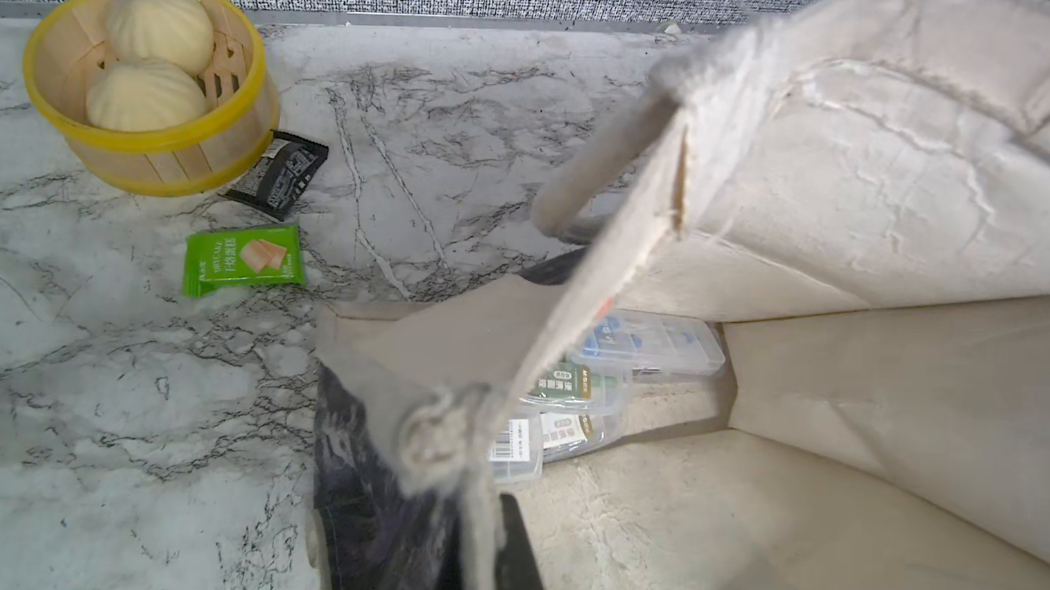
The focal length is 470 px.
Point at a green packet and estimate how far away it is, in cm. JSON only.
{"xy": [242, 261], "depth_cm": 34.6}
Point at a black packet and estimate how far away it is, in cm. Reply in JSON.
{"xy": [279, 177], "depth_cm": 37.5}
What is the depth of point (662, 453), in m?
0.279
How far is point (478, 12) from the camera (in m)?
0.557
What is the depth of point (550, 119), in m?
0.485
